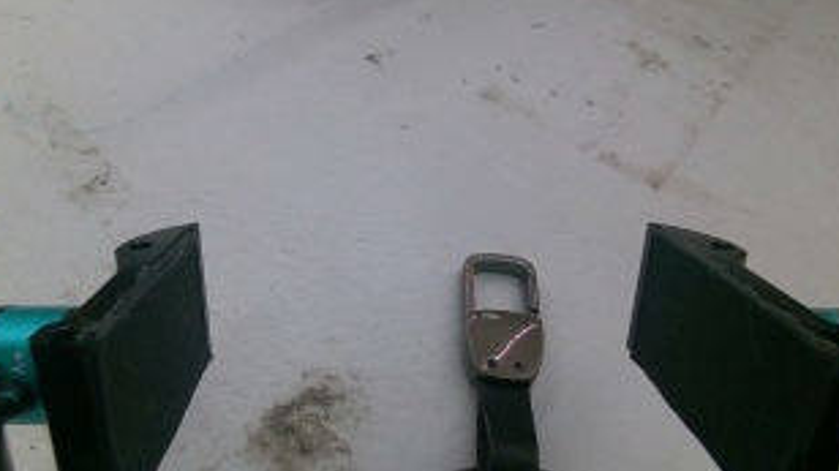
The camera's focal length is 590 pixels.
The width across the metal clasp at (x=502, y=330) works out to 2.0 cm.
